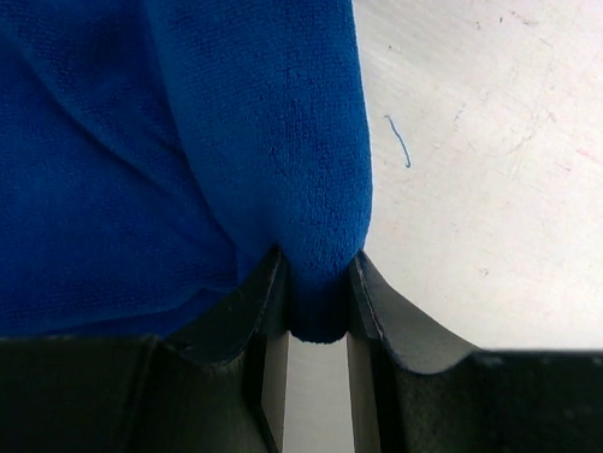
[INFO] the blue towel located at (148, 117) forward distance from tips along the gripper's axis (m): 0.039
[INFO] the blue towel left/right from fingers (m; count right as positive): -0.056
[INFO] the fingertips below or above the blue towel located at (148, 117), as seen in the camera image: below
